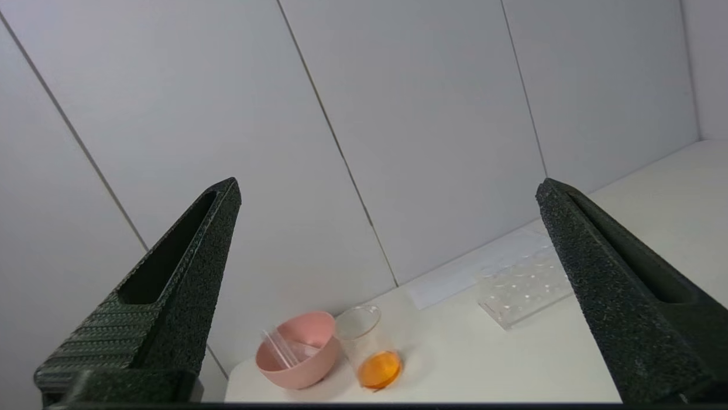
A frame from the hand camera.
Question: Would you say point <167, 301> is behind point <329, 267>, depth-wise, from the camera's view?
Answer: no

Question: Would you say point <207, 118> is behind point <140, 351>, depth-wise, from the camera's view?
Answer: yes

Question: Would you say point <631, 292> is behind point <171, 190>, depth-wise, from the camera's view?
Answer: no

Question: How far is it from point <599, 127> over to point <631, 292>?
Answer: 89.6 cm

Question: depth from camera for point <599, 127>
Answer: 82.3 cm

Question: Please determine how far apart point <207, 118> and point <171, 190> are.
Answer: 14.7 cm

